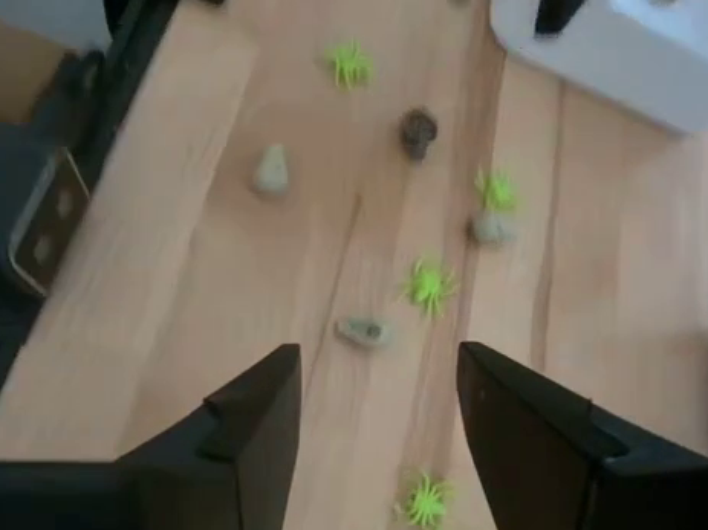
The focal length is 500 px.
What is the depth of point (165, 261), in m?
0.211
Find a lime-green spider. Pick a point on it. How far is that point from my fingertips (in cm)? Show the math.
Where the fingertips would meet: at (376, 359), depth ≈ 10.9 cm
Lime-green spider: at (431, 287), depth ≈ 24.5 cm
Forward = object depth − fingertip depth = 24.5 − 10.9 = 13.6 cm
Right of the fingertips ≈ 4.1 cm
Down from the fingertips ≈ -1.2 cm
Distance = √(forward² + right² + down²) = √(13.6² + 4.1² + (-1.2)²) = 14.3 cm
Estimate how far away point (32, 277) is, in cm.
16.7
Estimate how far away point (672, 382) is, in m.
0.282
